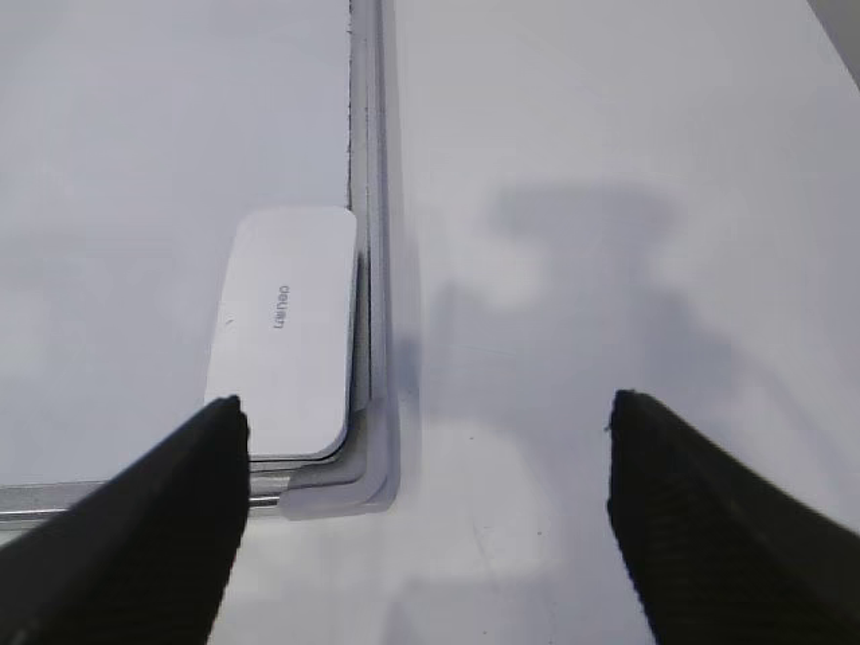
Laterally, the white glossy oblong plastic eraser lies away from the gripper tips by 62 millimeters to the left.
